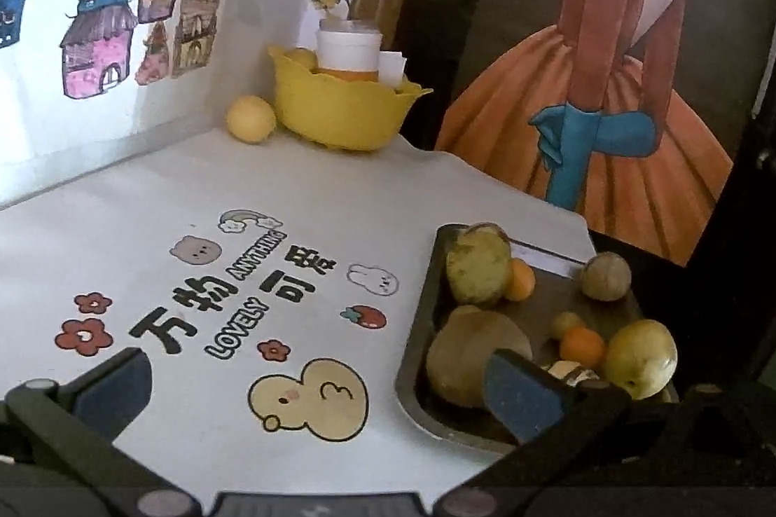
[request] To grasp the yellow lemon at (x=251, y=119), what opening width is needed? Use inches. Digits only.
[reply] 2.3
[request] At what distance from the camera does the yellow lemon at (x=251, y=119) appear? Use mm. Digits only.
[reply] 585
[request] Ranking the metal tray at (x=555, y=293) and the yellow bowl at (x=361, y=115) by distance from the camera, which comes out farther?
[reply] yellow bowl
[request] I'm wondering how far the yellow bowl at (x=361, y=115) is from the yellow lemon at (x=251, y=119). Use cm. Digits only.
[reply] 13.0
